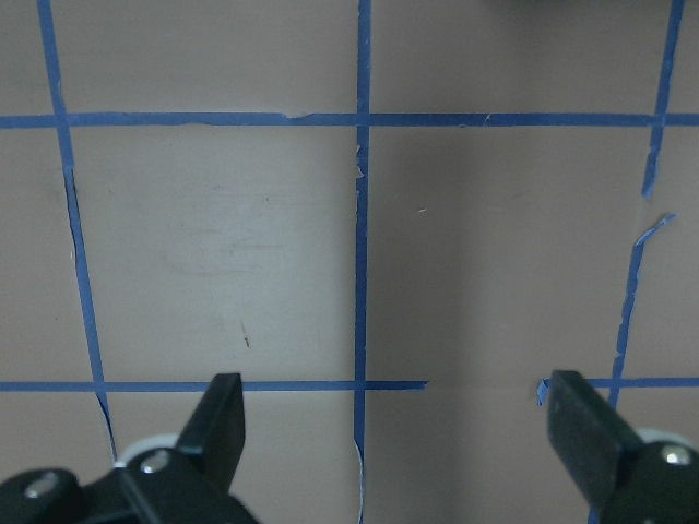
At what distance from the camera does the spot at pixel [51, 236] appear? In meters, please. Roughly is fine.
0.43m.

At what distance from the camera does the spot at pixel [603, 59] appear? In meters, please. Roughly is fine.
0.40m.

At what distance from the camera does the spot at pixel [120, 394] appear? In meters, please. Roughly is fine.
0.47m.

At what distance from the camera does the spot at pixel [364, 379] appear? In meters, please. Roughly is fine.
0.47m.

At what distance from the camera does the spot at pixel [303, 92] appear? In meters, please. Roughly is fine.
0.40m.

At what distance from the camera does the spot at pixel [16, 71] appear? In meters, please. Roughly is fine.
0.39m.

